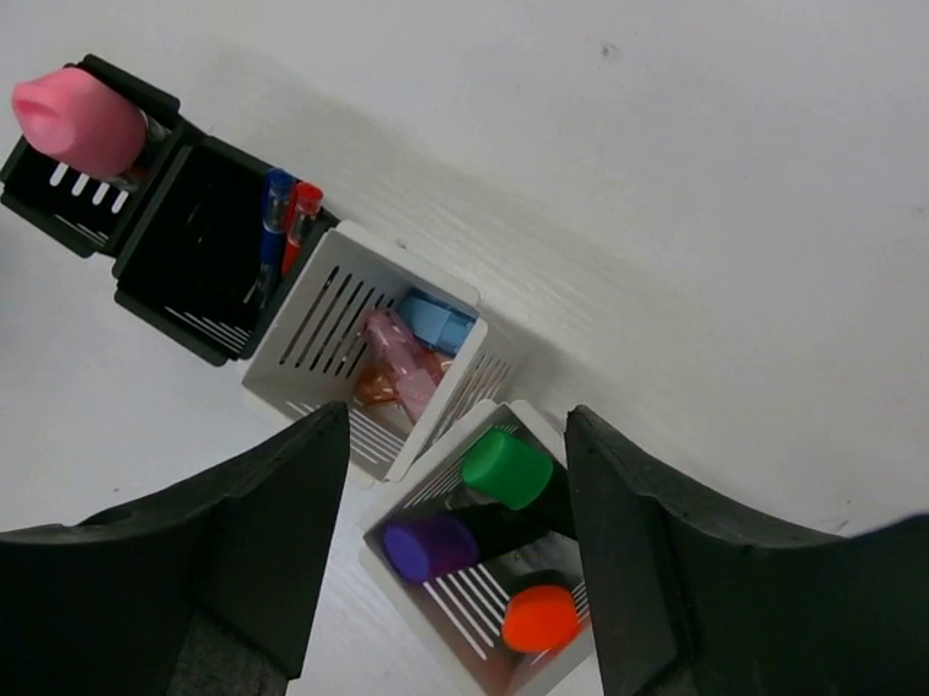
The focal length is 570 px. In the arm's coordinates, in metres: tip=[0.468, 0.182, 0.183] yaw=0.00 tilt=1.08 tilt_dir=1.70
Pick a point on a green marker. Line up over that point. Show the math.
Green marker: at (505, 466)
Going straight down, the gripper lands at: (507, 429)
Error right in the image ≈ -0.001 m
Error up in the image ≈ -0.014 m
Image right, in the arm's axes = (cos(yaw), sin(yaw)) = (cos(0.00), sin(0.00)) = (1.000, 0.000)
Image up, in the arm's axes = (-sin(yaw), cos(yaw)) = (0.000, 1.000)
Move = error right × image right + error up × image up = -0.001 × (1.000, 0.000) + (-0.014) × (0.000, 1.000) = (-0.001, -0.014) m
Goal = tip + move = (0.468, 0.182) + (-0.001, -0.014) = (0.467, 0.168) m
Length of the move = √((-0.001)² + (-0.014)²) = 0.014 m
Lined up to begin with (within 0.02 m)? 0.014 < 0.02, so yes
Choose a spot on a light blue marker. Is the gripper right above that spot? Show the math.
Light blue marker: at (434, 319)
Going straight down, the gripper lands at: (507, 429)
Error right in the image ≈ -0.047 m
Error up in the image ≈ 0.058 m
Image right, in the arm's axes = (cos(yaw), sin(yaw)) = (cos(0.00), sin(0.00)) = (1.000, 0.000)
Image up, in the arm's axes = (-sin(yaw), cos(yaw)) = (0.000, 1.000)
Move = error right × image right + error up × image up = -0.047 × (1.000, 0.000) + 0.058 × (0.000, 1.000) = (-0.047, 0.058) m
Goal = tip + move = (0.468, 0.182) + (-0.047, 0.058) = (0.421, 0.240) m
Length of the move = √((-0.047)² + 0.058²) = 0.075 m
Lined up (within 0.02 m)? 0.075 ≥ 0.02, so no
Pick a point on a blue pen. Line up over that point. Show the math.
Blue pen: at (275, 205)
Going straight down, the gripper lands at: (507, 429)
Error right in the image ≈ -0.093 m
Error up in the image ≈ 0.091 m
Image right, in the arm's axes = (cos(yaw), sin(yaw)) = (cos(0.00), sin(0.00)) = (1.000, 0.000)
Image up, in the arm's axes = (-sin(yaw), cos(yaw)) = (0.000, 1.000)
Move = error right × image right + error up × image up = -0.093 × (1.000, 0.000) + 0.091 × (0.000, 1.000) = (-0.093, 0.091) m
Goal = tip + move = (0.468, 0.182) + (-0.093, 0.091) = (0.375, 0.273) m
Length of the move = √((-0.093)² + 0.091²) = 0.130 m
Lined up to begin with (within 0.02 m)? 0.130 ≥ 0.02, so no
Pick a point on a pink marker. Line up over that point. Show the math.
Pink marker: at (401, 355)
Going straight down, the gripper lands at: (507, 429)
Error right in the image ≈ -0.064 m
Error up in the image ≈ 0.040 m
Image right, in the arm's axes = (cos(yaw), sin(yaw)) = (cos(0.00), sin(0.00)) = (1.000, 0.000)
Image up, in the arm's axes = (-sin(yaw), cos(yaw)) = (0.000, 1.000)
Move = error right × image right + error up × image up = -0.064 × (1.000, 0.000) + 0.040 × (0.000, 1.000) = (-0.064, 0.040) m
Goal = tip + move = (0.468, 0.182) + (-0.064, 0.040) = (0.404, 0.222) m
Length of the move = √((-0.064)² + 0.040²) = 0.075 m
Lined up to begin with (within 0.02 m)? 0.075 ≥ 0.02, so no
